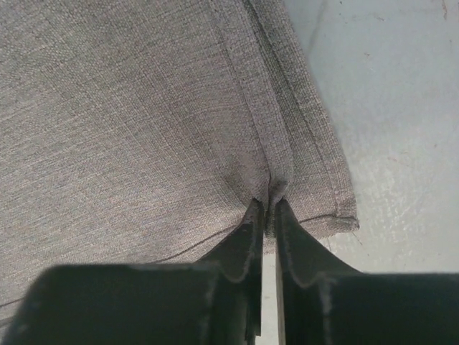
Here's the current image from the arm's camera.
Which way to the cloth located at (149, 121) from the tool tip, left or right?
left
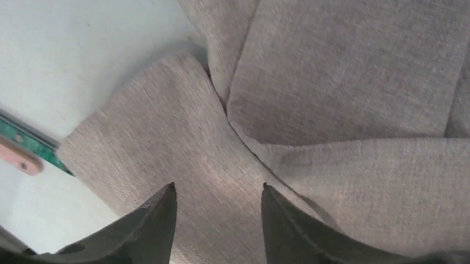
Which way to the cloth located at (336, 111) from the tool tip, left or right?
right
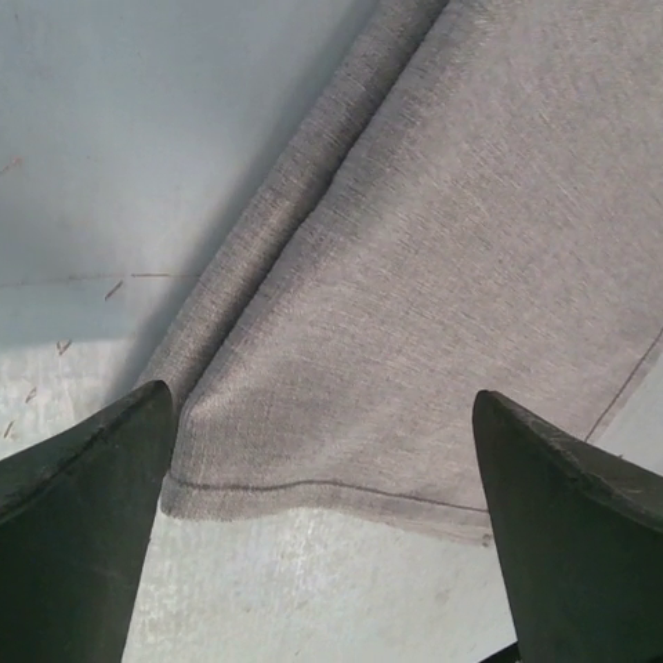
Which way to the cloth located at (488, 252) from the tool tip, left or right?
right
